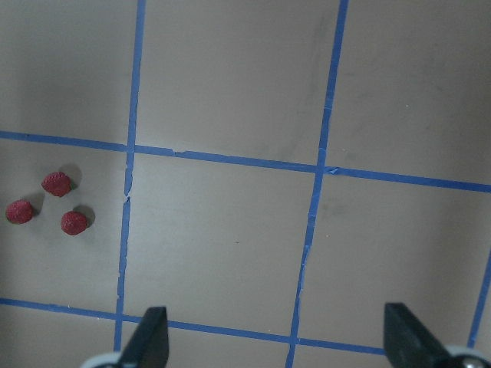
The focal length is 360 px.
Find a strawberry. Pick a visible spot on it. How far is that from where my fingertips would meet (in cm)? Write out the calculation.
Where the fingertips would meet: at (273, 313), depth ≈ 16.0 cm
Strawberry: at (19, 212), depth ≈ 45.3 cm
Ahead = object depth - fingertip depth = 45.3 - 16.0 = 29.3 cm
Right of the fingertips ≈ -30.2 cm
Down from the fingertips ≈ -2.3 cm
Distance = √(ahead² + right² + down²) = √(29.3² + (-30.2)² + (-2.3)²) = 42.1 cm
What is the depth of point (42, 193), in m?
0.476
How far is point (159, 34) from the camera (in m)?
0.439
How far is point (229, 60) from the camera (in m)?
0.439
